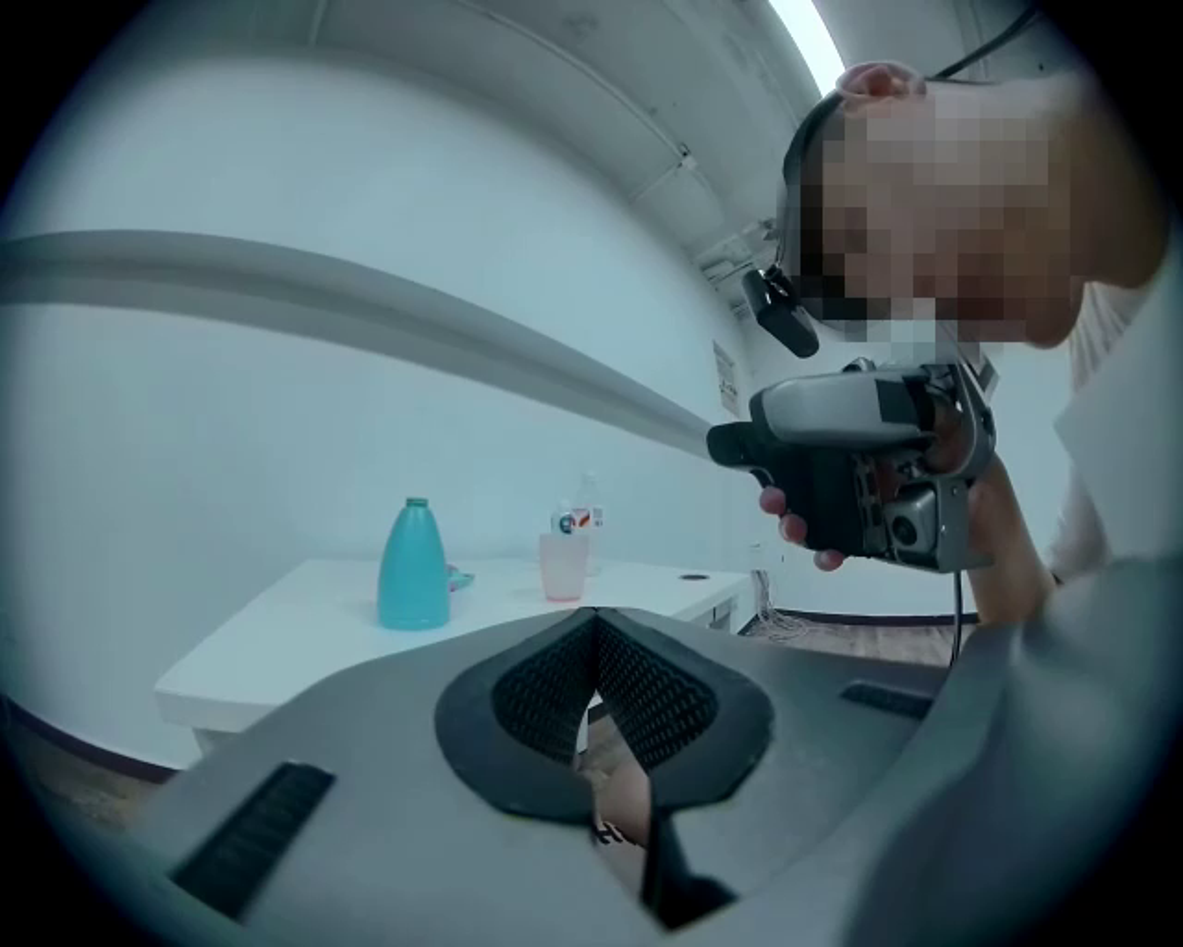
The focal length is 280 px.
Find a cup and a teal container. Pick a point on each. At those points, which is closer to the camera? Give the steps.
Cup: pixel (561, 550), depth ≈ 40.2 cm
Teal container: pixel (413, 578), depth ≈ 25.4 cm
Comparison: 25.4 < 40.2
Answer: teal container
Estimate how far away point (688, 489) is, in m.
1.662
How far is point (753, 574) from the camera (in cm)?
213.7
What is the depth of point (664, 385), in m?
1.364
